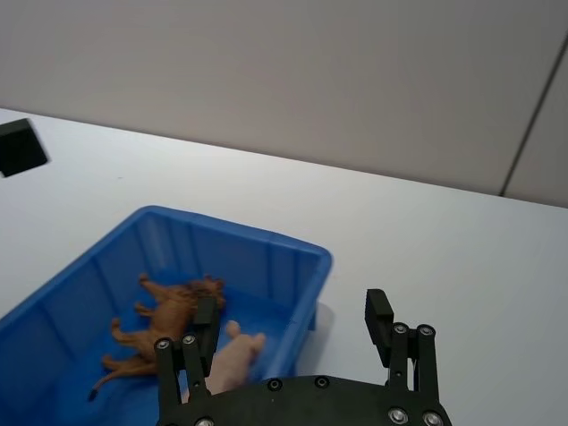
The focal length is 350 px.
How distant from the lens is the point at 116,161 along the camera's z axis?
0.53 metres

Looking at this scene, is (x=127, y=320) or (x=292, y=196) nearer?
(x=127, y=320)

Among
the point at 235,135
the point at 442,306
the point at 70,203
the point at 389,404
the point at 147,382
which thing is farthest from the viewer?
the point at 235,135

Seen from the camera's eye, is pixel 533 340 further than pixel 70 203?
No

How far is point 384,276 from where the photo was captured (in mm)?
346

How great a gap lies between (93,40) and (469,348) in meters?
0.64

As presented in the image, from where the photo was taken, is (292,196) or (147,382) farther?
(292,196)

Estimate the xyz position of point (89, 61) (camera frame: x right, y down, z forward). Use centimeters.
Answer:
(-31.7, -24.8, 56.8)

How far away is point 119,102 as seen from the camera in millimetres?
598

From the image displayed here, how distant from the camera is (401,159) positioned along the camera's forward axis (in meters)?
0.48

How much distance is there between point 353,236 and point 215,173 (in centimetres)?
22.1

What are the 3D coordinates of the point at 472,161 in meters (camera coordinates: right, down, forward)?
(0.241, -0.066, 0.449)

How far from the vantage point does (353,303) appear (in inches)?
12.56

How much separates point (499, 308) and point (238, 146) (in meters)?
0.41

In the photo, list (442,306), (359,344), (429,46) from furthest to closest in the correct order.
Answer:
(429,46) → (442,306) → (359,344)

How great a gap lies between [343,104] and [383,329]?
14.64 inches

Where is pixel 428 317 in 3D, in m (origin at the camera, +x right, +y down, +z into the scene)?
(0.127, 0.091, 0.308)

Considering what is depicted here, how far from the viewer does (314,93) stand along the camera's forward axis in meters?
0.47

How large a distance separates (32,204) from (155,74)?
25.7 centimetres

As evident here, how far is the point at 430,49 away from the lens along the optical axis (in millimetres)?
398

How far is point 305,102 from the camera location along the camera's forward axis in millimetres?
485

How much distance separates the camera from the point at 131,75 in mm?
558

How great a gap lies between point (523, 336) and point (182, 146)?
1.640 feet
